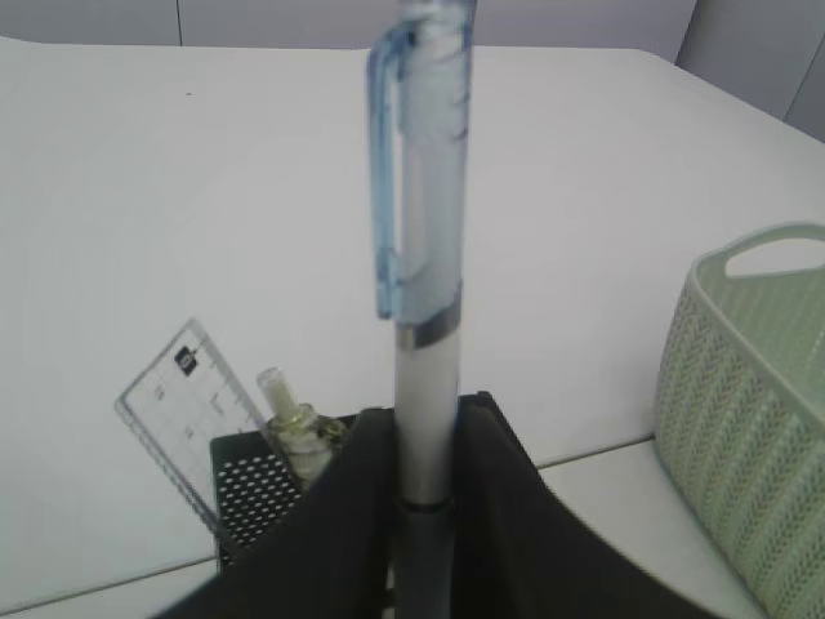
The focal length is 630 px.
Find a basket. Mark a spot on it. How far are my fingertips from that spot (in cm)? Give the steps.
Where the fingertips would meet: pixel (425, 455), depth ≈ 12.0 cm
Basket: pixel (759, 388), depth ≈ 21.8 cm
Forward = object depth − fingertip depth = 21.8 − 12.0 = 9.8 cm
Right of the fingertips ≈ 11.6 cm
Down from the fingertips ≈ 0.2 cm
Distance = √(forward² + right² + down²) = √(9.8² + 11.6² + 0.2²) = 15.2 cm
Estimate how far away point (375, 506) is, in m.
0.088
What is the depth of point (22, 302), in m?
0.322
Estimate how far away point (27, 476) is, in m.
0.246
